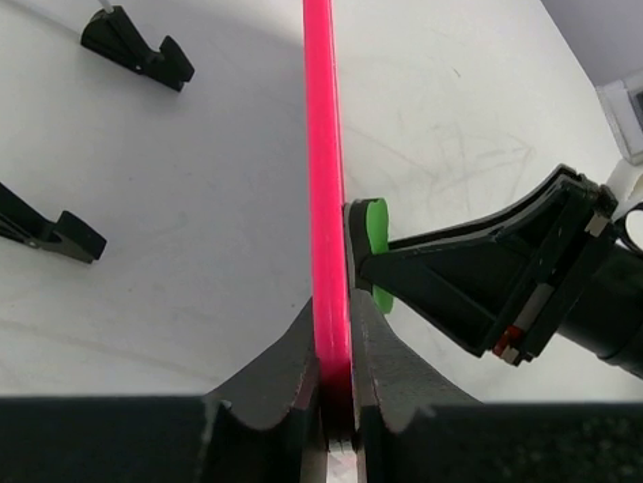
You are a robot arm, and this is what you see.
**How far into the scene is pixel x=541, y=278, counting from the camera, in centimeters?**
In this image, the depth of pixel x=541, y=278 is roughly 25.4 centimeters.

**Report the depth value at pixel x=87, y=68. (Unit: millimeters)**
Along the camera's viewing axis, pixel x=87, y=68 is 366 millimeters out.

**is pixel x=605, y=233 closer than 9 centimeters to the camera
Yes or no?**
no

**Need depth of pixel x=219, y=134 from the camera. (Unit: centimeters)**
The range from the camera to pixel x=219, y=134 is 39.7 centimeters.

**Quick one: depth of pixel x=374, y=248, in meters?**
In this image, the depth of pixel x=374, y=248 is roughly 0.307 meters.

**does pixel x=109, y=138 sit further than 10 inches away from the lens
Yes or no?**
yes

